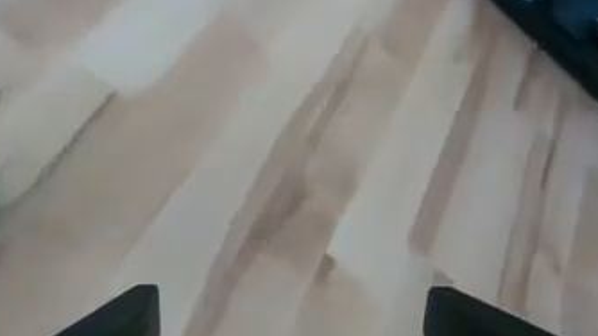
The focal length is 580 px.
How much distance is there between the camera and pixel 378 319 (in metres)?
0.33

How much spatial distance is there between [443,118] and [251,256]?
199 millimetres

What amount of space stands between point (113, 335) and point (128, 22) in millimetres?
277

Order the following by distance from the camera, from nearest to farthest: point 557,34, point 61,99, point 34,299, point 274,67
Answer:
point 34,299 → point 61,99 → point 274,67 → point 557,34

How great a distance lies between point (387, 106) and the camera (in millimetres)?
408

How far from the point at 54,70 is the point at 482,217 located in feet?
0.96

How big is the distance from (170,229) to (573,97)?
40.3 cm

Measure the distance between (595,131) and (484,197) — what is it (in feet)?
0.58

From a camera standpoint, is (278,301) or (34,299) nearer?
(34,299)

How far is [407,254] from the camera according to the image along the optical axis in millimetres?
364

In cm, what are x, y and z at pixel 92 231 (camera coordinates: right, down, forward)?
(-9.9, 3.0, 26.7)

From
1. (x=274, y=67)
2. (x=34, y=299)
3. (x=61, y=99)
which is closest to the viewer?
(x=34, y=299)

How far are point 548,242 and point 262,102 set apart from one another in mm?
243

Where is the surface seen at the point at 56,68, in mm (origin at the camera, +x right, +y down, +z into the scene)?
(-124, -51, 290)

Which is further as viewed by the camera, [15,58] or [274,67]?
[274,67]

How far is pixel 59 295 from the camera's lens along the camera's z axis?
9.73 inches

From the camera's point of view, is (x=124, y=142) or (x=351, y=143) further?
(x=351, y=143)

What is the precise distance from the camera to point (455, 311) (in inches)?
3.73

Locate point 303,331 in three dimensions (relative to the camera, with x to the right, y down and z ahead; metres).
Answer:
(0.002, 0.087, 0.305)

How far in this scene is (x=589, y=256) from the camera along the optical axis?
0.46m

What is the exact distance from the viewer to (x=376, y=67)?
41.9 cm

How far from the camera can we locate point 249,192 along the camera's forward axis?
1.057 ft

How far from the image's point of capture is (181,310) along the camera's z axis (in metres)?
0.27
